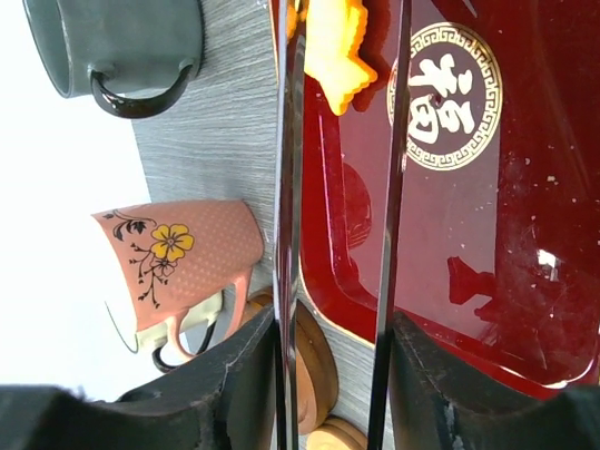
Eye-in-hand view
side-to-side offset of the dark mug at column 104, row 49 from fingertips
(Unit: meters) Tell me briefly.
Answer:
About 0.137 metres to the left, I think.
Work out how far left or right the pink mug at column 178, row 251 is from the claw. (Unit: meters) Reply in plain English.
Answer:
0.100 metres to the left to line up with the pink mug at column 178, row 251.
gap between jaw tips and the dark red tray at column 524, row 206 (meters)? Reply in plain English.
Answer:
Around 0.081 metres to the dark red tray at column 524, row 206.
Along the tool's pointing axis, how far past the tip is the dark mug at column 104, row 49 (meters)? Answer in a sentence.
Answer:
I'd say 0.176 metres.
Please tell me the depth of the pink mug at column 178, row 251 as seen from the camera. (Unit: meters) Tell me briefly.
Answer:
Depth: 0.272 metres.
